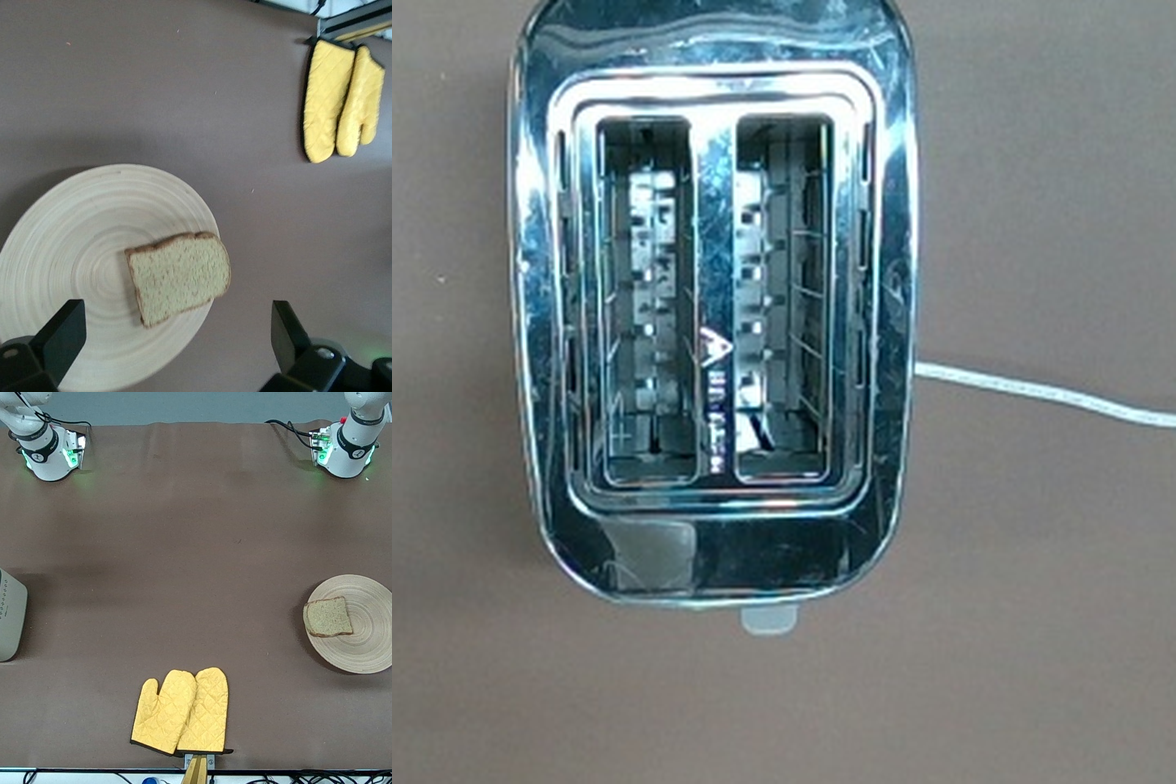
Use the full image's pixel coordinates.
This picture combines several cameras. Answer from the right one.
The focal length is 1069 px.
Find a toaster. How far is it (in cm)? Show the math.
Pixel: (715, 314)
Edges: (514, 277), (913, 277)
Span in the image = 913 - 514 = 399 px
Physical span ≈ 15.1 cm
Depth = focal length * physical span / span in the image = 1069 * 15.1 / 399 = 40.5 cm
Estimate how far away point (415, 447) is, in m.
0.602
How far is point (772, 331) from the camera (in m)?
0.474
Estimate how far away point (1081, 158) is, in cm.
55.7
